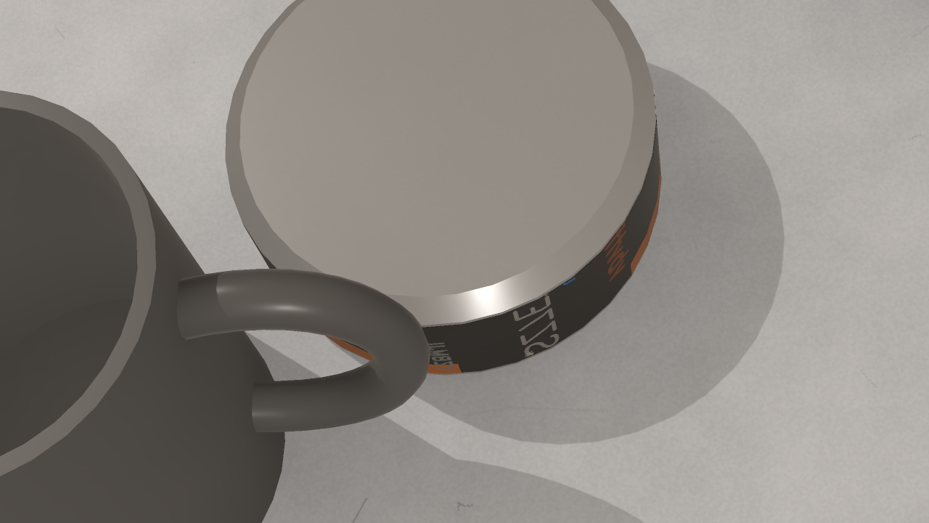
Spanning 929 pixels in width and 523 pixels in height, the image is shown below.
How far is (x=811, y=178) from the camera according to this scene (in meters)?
0.36

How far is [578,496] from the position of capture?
342 millimetres

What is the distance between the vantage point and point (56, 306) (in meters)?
0.36

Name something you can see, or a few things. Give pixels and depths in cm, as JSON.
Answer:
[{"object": "mug", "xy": [165, 374], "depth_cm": 28.4}]

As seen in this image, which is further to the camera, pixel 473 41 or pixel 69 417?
pixel 473 41

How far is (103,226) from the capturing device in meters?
0.33

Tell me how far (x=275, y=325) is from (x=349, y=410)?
0.151 ft

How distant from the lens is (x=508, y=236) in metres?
0.33

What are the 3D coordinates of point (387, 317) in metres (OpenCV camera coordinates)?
(-0.013, 0.009, 0.292)

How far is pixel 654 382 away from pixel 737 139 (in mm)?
56

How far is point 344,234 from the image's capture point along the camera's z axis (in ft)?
1.09

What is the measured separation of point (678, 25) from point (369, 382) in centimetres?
11.5

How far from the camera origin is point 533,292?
12.82 inches

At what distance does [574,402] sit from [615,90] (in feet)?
0.20

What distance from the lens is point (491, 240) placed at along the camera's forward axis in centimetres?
32.8

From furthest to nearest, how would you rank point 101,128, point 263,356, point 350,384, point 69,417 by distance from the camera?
point 101,128 → point 263,356 → point 350,384 → point 69,417

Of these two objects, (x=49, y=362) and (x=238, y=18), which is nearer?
(x=49, y=362)

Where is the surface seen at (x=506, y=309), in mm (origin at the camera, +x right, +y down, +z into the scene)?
(8, 9, 326)
